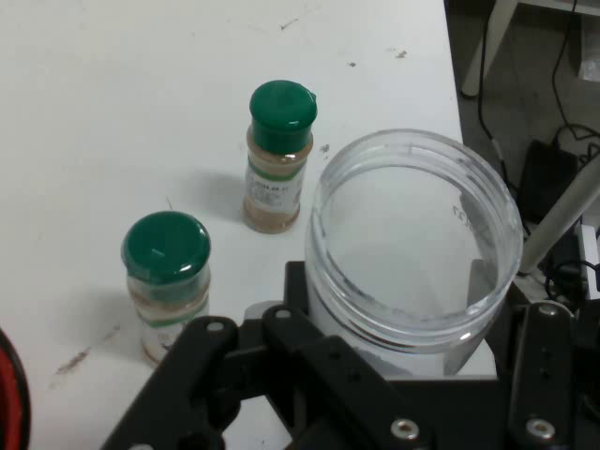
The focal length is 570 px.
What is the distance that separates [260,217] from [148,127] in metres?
0.12

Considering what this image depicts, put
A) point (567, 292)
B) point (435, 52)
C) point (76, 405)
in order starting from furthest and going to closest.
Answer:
point (567, 292) > point (435, 52) > point (76, 405)

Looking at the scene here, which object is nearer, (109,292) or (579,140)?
(109,292)

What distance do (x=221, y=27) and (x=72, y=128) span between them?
0.16 m

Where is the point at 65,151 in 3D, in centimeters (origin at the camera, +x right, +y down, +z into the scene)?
(-16.2, -5.0, 39.3)

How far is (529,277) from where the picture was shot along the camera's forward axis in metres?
1.02

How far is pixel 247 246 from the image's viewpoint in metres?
0.37

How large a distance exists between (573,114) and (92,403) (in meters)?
1.26

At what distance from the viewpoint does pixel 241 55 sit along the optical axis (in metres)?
0.47

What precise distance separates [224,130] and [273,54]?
9.5 cm

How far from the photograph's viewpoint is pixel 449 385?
0.389 feet

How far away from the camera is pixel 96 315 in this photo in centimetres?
33.0

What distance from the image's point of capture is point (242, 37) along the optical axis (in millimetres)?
481

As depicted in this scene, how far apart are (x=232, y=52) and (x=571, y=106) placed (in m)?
1.07

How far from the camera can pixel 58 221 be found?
1.187 ft

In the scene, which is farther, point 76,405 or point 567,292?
point 567,292

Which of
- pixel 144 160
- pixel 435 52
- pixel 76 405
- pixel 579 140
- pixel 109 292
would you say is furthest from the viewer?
pixel 579 140

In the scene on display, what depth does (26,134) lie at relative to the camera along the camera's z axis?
0.40 meters

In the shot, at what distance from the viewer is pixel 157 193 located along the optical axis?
38.2 centimetres

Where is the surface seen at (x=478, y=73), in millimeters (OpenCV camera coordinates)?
(384, -326, 1233)

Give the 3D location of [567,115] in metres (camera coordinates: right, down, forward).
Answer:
(0.594, -0.242, 1.275)

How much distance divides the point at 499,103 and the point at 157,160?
1.05 m

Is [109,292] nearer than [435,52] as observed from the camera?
Yes
